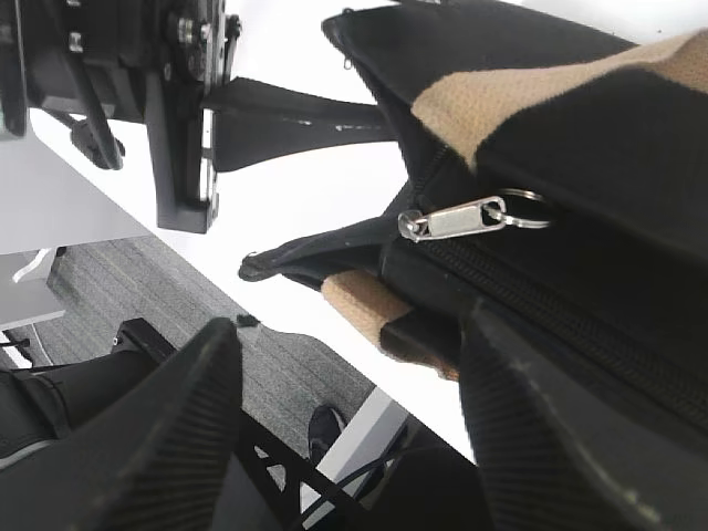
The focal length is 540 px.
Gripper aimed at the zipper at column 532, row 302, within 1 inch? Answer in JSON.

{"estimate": false}

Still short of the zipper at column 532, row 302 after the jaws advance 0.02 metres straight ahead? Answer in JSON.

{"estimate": true}

